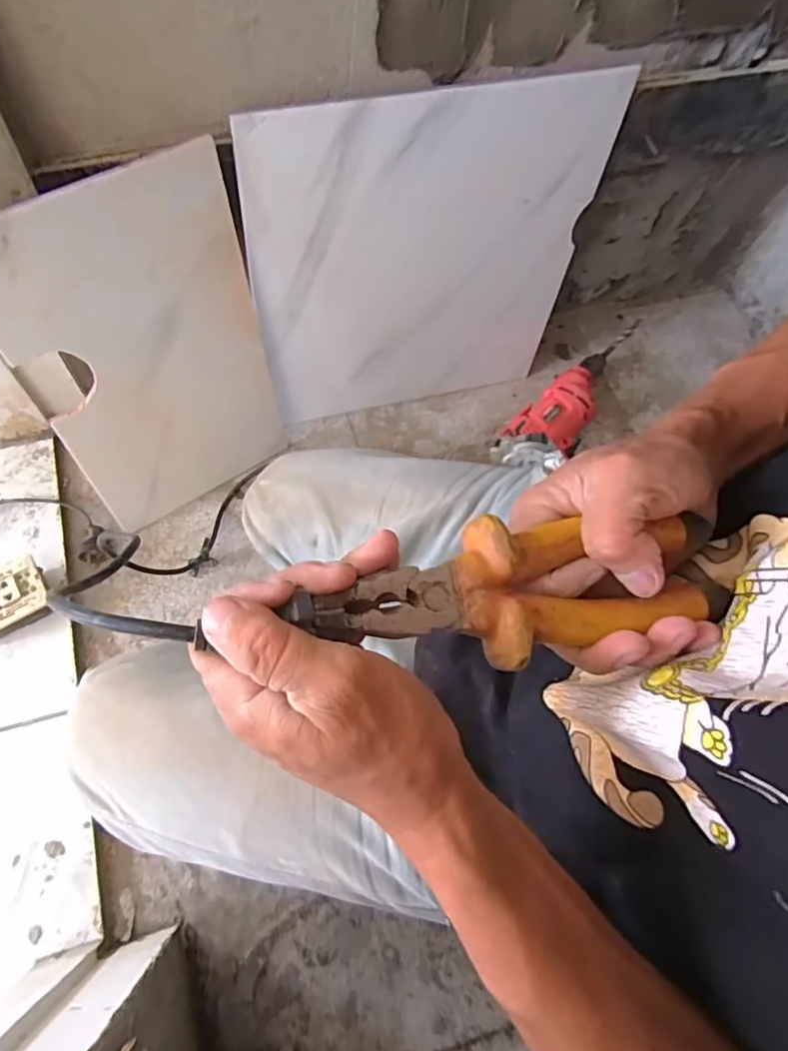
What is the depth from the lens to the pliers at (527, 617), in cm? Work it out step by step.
Opposite edges: (313, 601), (718, 606)
True span across the view ≈ 18.1 cm
Apparent span = √((718 − 313)² + (606 − 601)²) = 405 px
Focal length ≈ 580 px
Distance from the camera = focal length × true span ÷ apparent span = 580 × 18.1 ÷ 405 = 25.9 cm
